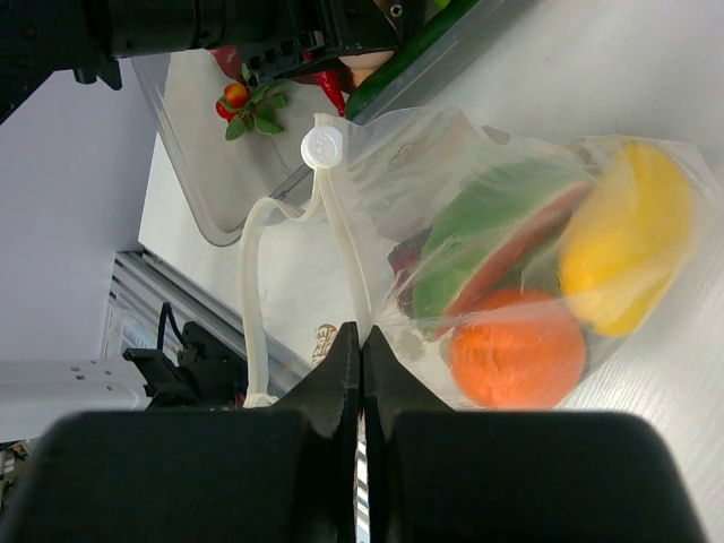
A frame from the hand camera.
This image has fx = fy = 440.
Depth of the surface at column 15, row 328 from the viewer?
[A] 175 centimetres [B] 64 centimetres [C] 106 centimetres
B

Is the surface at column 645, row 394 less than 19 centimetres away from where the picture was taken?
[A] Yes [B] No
B

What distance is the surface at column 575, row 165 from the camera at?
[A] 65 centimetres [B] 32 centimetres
B

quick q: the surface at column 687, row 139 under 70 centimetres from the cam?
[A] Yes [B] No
A

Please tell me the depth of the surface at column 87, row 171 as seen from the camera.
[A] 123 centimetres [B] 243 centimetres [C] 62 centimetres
C

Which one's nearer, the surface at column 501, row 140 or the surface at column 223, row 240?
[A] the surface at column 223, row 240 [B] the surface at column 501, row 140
B

